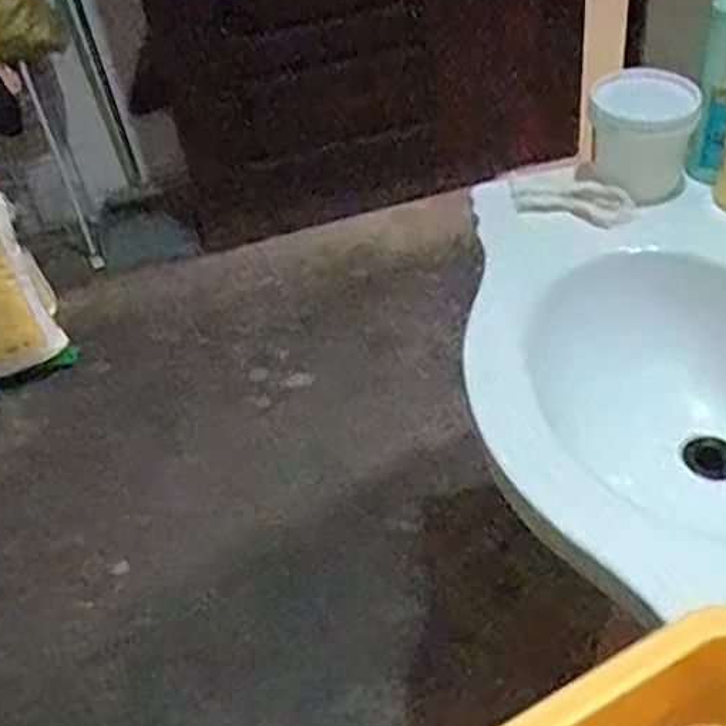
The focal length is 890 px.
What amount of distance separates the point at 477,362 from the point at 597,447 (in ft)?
0.510

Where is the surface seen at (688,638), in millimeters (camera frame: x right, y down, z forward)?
(144, 121, 388)

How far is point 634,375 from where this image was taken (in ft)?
3.211

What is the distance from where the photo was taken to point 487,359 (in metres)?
0.887

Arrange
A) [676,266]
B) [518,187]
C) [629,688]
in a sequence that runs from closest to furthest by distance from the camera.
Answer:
[629,688] < [676,266] < [518,187]

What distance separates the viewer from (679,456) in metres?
0.943

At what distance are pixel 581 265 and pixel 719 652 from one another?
24.84 inches

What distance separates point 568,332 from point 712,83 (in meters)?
0.346

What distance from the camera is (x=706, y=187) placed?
1049 mm

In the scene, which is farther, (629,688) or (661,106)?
(661,106)

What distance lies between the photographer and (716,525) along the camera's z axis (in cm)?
87.7

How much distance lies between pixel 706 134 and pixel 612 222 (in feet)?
0.488

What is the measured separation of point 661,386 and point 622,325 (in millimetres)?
81

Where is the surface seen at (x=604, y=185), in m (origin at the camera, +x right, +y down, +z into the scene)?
(0.291, -0.213, 1.048)

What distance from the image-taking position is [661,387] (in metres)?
0.985

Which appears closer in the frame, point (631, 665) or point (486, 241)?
point (631, 665)

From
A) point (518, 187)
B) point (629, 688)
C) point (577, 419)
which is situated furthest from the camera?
point (518, 187)

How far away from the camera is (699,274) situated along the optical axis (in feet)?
3.303

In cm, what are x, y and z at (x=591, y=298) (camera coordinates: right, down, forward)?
(25.4, -7.2, 97.2)

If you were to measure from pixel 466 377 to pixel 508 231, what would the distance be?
0.263 metres

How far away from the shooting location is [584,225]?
1.057 m

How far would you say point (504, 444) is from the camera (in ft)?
2.720

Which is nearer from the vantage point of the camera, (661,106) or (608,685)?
(608,685)
